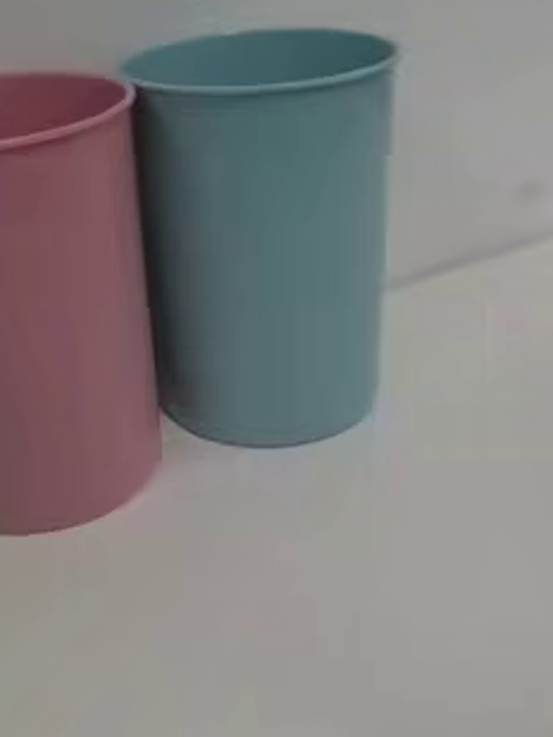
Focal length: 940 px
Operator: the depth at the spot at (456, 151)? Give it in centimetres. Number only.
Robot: 76.9
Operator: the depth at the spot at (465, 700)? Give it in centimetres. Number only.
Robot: 40.8
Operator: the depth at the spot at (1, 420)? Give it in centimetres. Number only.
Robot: 48.4
